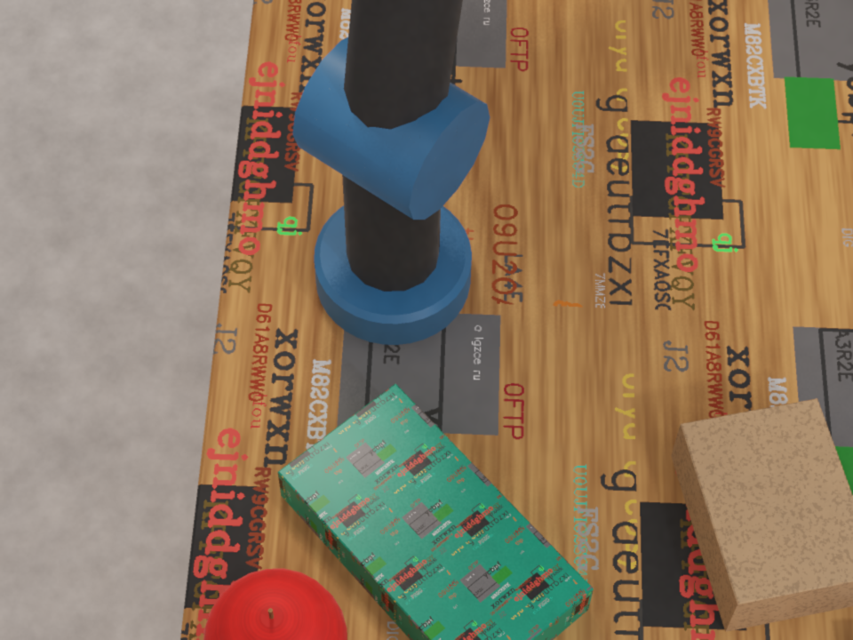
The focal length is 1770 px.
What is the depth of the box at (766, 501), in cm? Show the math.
True span ~ 12.5 cm
Opposite edges: (749, 412), (790, 617)
Span in the image = sqrt((790 - 749)**2 + (617 - 412)**2) = 209 px
Distance = focal length * true span / span in the image = 1770 * 12.5 / 209 = 105.9 cm
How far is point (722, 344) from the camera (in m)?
1.15
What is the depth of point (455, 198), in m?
1.21
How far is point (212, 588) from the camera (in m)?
1.06
